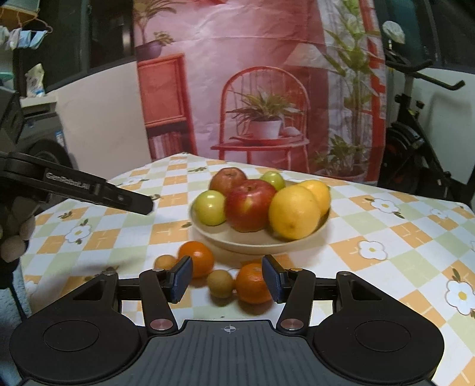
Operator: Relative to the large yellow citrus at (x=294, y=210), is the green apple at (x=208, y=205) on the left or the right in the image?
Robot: left
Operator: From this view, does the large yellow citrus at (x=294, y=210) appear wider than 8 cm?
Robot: no
